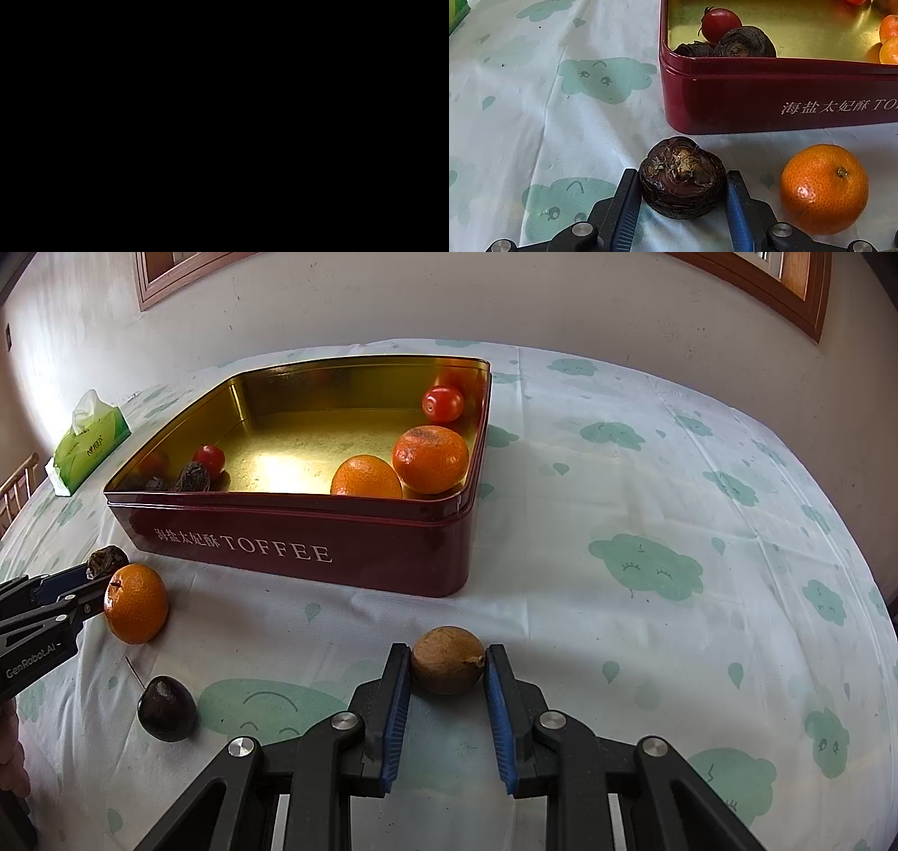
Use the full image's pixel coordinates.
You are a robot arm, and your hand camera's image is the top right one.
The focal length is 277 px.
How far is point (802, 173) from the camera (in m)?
0.104
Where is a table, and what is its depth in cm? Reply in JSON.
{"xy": [545, 116], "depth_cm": 15.6}
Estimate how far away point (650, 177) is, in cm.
11.0
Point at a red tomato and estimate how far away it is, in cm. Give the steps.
Position in the image: (721, 23)
Edge pixels: (701, 34), (732, 11)
Span in the image = sqrt((732 - 701)^2 + (34 - 11)^2) = 39 px
True span ≈ 2.6 cm
Depth = focal length * true span / span in the image = 277 * 2.6 / 39 = 18.5 cm
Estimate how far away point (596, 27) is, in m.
0.217
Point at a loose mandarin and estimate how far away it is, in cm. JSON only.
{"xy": [825, 189], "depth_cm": 9.5}
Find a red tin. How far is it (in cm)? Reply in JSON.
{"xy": [814, 98], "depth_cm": 12.8}
